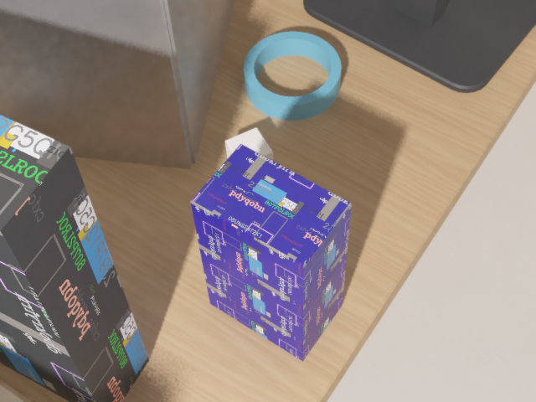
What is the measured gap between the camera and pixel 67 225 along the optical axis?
499 millimetres

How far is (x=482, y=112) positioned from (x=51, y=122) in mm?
411

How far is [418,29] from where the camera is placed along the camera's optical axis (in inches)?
35.17

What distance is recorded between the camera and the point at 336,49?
0.895 metres

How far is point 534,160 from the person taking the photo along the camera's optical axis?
1.765 metres

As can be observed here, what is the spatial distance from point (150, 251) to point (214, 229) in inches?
6.69

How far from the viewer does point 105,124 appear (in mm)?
777

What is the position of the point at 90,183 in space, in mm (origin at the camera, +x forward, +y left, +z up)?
(812, 167, 16)

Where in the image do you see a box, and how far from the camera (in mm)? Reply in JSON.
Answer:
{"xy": [272, 249], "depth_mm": 582}

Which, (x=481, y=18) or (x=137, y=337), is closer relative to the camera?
(x=137, y=337)

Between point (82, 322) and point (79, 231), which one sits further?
point (82, 322)

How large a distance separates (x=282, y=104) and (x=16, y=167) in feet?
1.321

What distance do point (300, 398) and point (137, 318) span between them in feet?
0.505

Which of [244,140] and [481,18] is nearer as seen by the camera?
[244,140]

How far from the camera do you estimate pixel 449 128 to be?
83.4 centimetres

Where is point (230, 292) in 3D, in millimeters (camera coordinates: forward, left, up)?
(689, 30, -73)

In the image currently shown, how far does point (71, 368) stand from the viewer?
0.600 meters

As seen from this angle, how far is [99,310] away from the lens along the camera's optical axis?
1.916ft
